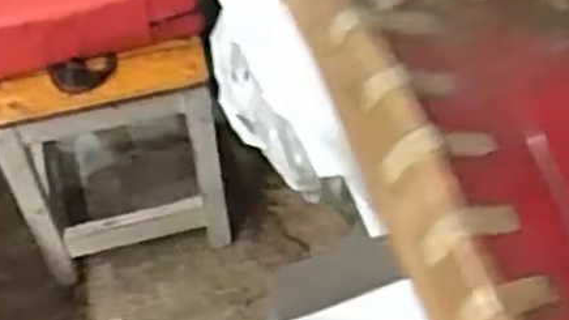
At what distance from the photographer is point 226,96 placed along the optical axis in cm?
93.4

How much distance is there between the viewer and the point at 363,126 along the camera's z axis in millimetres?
376

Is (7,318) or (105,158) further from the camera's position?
(105,158)

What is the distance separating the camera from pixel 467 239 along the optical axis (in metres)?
0.326

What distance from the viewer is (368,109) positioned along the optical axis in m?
0.375

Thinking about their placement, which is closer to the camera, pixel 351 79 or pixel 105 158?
pixel 351 79

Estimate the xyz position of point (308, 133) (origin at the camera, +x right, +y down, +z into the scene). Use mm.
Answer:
(19, -20, 714)

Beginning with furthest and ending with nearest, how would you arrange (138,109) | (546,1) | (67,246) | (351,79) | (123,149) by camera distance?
(123,149) → (67,246) → (138,109) → (546,1) → (351,79)

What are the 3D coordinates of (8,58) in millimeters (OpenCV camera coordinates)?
(-370, -137, 1268)

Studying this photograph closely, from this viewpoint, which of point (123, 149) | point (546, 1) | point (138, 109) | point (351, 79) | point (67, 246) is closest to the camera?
point (351, 79)

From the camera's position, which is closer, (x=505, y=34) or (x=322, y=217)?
(x=505, y=34)

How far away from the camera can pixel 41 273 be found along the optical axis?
5.352 ft

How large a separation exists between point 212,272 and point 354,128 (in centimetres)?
128.0

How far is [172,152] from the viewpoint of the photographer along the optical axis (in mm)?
1782

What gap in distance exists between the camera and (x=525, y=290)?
31.5 cm

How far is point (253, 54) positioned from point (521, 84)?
16.77 inches

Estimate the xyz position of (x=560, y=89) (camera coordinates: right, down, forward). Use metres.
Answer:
(0.123, -0.031, 0.405)

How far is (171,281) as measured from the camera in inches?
64.00

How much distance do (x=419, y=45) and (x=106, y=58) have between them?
0.944 meters

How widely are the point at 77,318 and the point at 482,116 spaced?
4.302 ft

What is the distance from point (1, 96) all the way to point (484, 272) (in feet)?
3.499

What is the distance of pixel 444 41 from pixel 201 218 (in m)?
1.186

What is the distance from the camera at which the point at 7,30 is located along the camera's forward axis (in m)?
1.251
